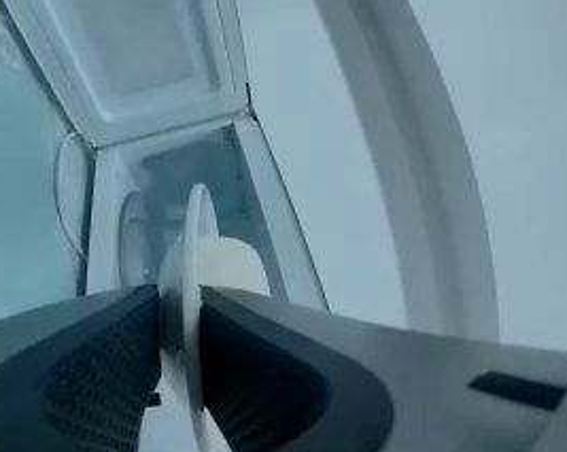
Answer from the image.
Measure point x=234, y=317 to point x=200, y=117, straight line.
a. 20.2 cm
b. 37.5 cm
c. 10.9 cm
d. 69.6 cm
b
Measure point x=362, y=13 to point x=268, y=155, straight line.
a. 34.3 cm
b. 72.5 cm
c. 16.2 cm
b
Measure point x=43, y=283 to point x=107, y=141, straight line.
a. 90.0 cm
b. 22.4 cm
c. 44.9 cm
b
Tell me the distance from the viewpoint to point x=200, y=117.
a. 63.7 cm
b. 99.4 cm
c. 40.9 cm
c
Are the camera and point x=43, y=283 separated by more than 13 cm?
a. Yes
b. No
a
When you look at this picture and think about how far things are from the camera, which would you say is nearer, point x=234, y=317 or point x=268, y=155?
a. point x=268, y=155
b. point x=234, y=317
b
